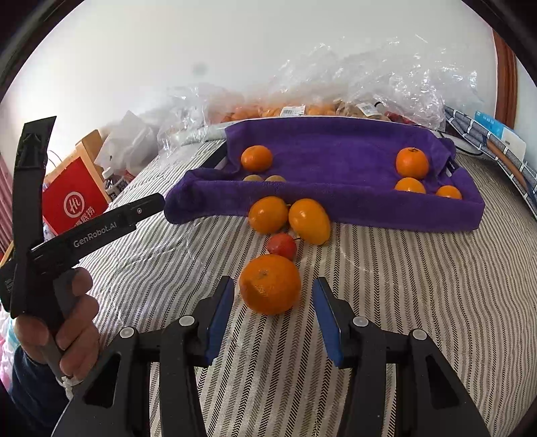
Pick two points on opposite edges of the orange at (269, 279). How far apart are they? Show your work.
Real size: about 4.1 cm
Opposite edges: (269, 253), (269, 315)
Size in pixels = 315 - 253 = 62 px
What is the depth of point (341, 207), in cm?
17.2
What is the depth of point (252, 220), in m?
0.181
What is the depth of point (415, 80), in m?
0.244
